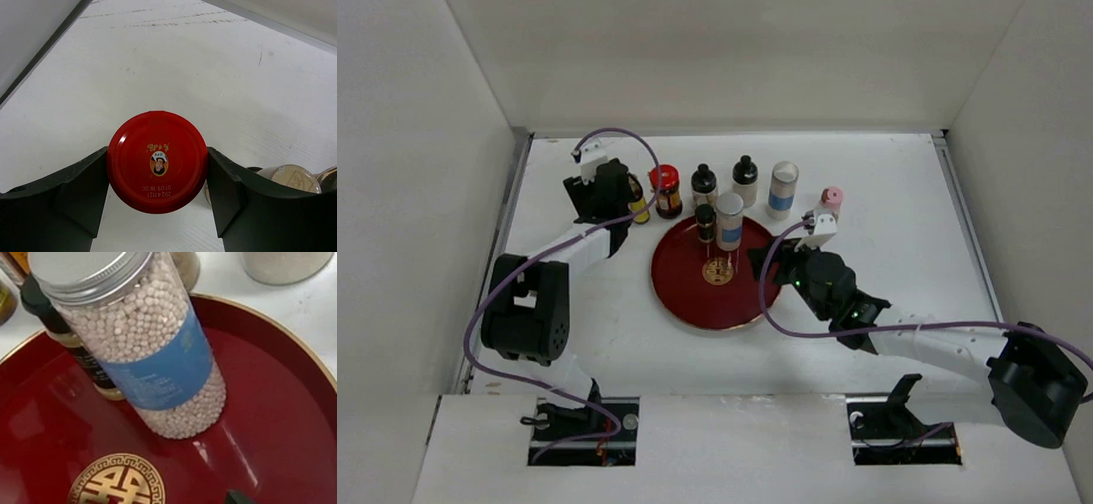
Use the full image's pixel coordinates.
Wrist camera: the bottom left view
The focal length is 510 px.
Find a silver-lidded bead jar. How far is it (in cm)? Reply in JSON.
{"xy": [136, 318], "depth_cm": 23.0}
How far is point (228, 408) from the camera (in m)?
0.325
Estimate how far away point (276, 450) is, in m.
0.300
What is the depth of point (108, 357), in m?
0.252
